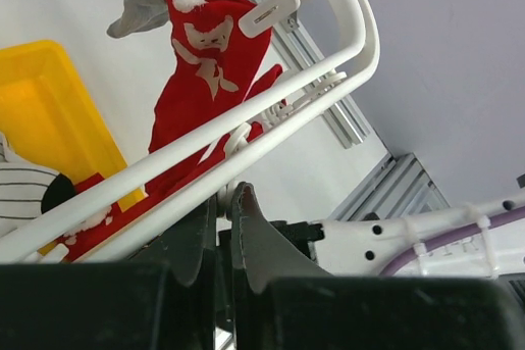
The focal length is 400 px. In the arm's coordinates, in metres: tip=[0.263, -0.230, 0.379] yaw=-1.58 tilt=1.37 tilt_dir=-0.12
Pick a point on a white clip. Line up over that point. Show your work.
White clip: at (281, 3)
Where the gripper would land: (65, 289)
Gap right in the picture ≈ 0.035 m
Gap up in the picture ≈ 0.115 m
Picture right, in the arm's axes = (cos(yaw), sin(yaw)) = (cos(-1.58), sin(-1.58)) = (-0.009, -1.000)
Picture up, in the arm's axes = (-sin(yaw), cos(yaw)) = (1.000, -0.009)
Move = gap right × picture right + gap up × picture up = 0.035 × (-0.009, -1.000) + 0.115 × (1.000, -0.009) = (0.115, -0.036) m
Target = tip + move = (0.263, -0.230) + (0.115, -0.036) = (0.378, -0.266) m
Length of the move = √(0.115² + (-0.036)²) = 0.121 m
Already lined up (within 0.02 m)? 0.121 ≥ 0.02, so no
